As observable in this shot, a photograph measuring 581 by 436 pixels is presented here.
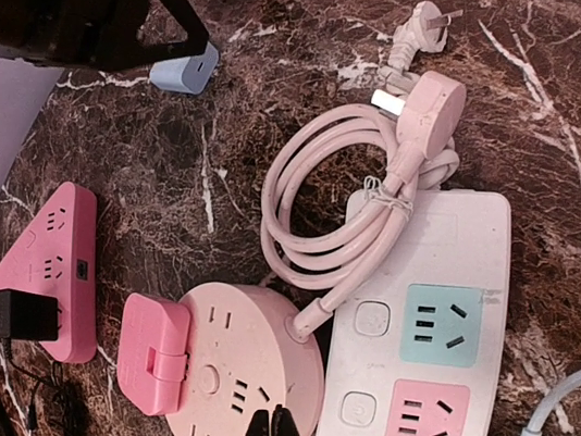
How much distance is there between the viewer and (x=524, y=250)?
165 mm

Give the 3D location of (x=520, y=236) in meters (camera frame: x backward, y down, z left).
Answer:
(-0.168, 0.008, -0.119)

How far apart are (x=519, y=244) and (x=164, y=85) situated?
0.886 ft

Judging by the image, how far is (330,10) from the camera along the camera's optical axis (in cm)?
25.4

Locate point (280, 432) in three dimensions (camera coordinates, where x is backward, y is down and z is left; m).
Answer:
(-0.076, 0.049, 0.002)

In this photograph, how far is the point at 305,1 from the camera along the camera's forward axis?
0.267m

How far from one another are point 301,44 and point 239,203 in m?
0.127

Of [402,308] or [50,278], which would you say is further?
[50,278]

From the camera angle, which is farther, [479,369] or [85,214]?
[85,214]

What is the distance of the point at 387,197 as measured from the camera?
5.81 inches

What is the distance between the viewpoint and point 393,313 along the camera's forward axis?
155mm

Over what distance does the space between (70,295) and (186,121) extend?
0.535 ft

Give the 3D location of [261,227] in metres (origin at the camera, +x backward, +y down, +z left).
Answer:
(-0.208, 0.005, 0.016)

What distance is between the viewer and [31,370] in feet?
0.954

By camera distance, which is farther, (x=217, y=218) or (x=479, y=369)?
(x=217, y=218)

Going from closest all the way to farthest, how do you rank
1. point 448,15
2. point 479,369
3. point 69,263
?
point 479,369, point 448,15, point 69,263

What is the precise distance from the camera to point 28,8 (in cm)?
11.6

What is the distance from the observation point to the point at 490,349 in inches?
5.30

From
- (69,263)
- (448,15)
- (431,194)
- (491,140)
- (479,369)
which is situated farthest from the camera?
(69,263)

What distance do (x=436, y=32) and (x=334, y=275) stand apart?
0.162m

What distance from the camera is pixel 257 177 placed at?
23.8cm

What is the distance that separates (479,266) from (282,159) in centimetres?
12.7

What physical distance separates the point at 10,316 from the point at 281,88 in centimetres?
24.7
